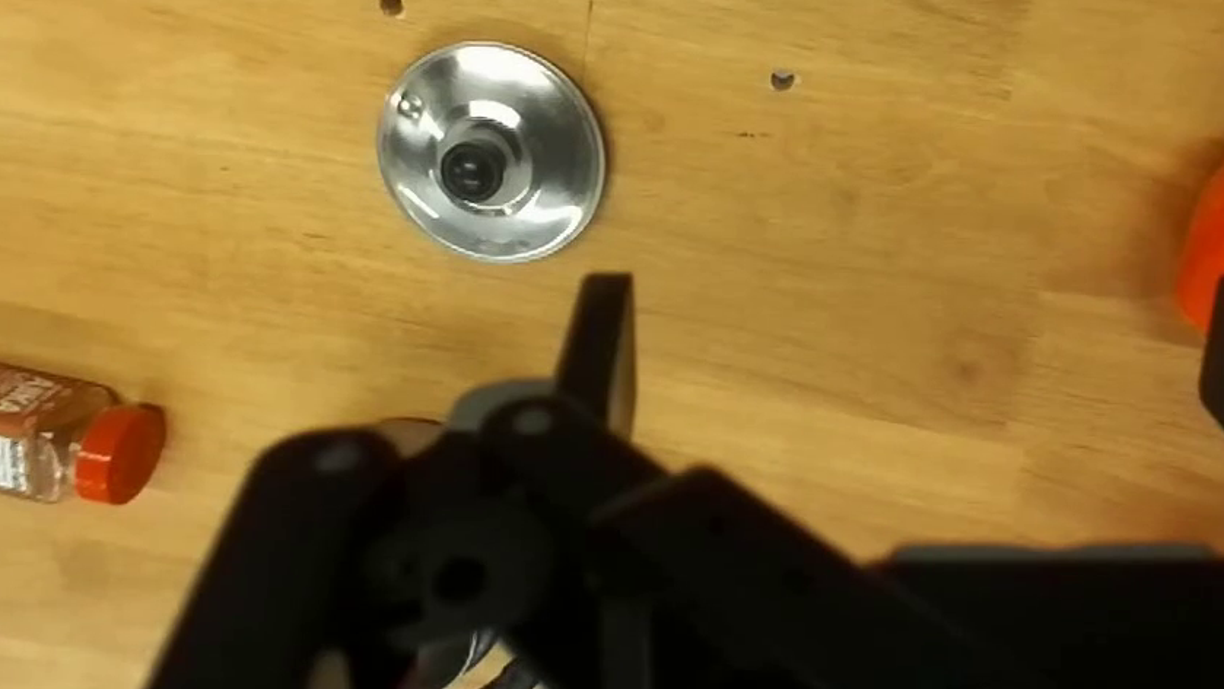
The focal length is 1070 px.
Counting pixel columns from the left edge, does the lid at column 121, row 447 come after the middle column? no
Which side edge of the image, right or left, would the lid reach if pushed sideways along the longest route out? right
